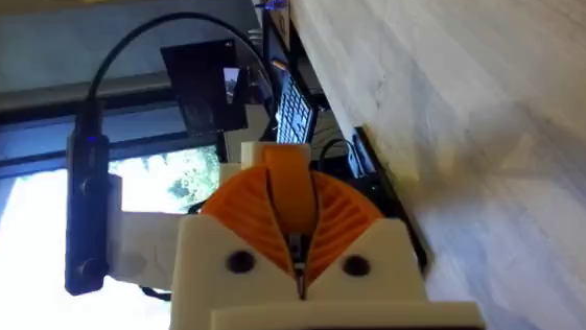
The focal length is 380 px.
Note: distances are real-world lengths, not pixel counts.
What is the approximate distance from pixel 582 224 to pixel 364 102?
0.305 meters

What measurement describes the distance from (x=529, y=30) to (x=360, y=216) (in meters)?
0.141

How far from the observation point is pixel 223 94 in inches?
77.84

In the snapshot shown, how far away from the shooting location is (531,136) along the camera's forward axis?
0.213m

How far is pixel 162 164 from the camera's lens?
9.952ft

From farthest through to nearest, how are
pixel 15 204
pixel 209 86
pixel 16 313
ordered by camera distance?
pixel 15 204 > pixel 16 313 > pixel 209 86

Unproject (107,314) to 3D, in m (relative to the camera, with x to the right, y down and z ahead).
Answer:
(-1.226, 0.990, 2.536)

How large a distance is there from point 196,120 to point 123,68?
1.249m

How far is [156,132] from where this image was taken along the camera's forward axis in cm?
308.7

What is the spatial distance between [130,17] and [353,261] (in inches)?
116.92

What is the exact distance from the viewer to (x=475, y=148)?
26.6cm

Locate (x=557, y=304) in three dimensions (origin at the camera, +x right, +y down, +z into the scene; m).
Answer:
(0.150, 0.079, 0.216)

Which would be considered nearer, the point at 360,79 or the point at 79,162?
the point at 79,162

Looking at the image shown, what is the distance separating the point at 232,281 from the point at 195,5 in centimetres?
284.6

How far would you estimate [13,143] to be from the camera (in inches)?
119.56

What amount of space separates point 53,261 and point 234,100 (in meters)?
1.820

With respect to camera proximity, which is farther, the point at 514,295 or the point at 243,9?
the point at 243,9

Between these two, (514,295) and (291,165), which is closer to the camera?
(291,165)

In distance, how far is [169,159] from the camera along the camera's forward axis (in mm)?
3057

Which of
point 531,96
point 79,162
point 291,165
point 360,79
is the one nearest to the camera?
point 291,165

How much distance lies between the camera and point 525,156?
0.220m

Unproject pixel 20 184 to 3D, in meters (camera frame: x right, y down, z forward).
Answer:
(-2.077, 0.147, 2.923)

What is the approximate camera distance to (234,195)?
0.170m
